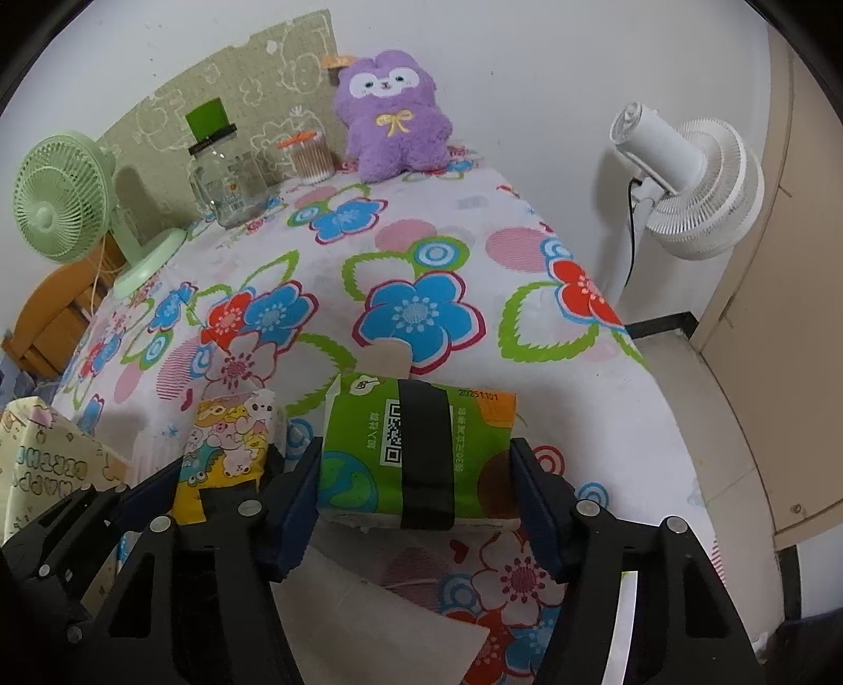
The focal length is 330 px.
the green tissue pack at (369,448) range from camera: 0.102 metres
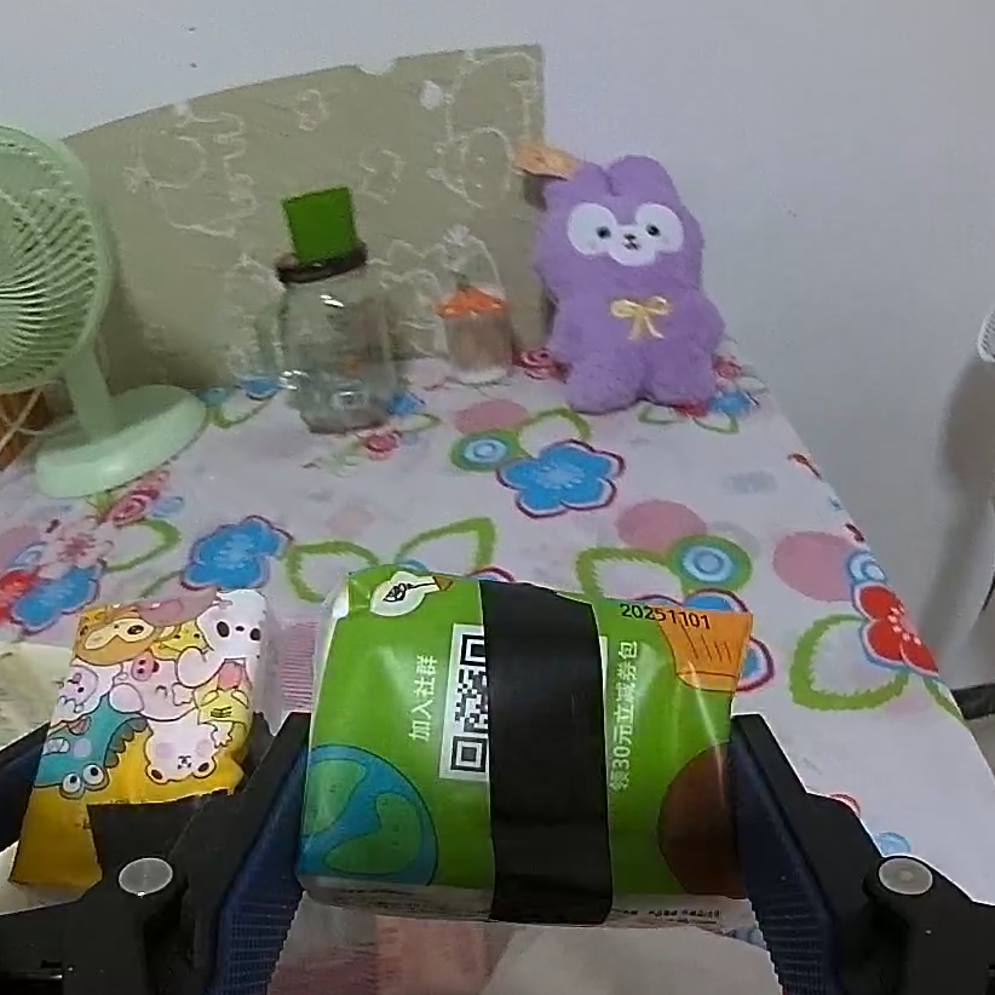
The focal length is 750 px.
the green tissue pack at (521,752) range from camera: 0.104 metres
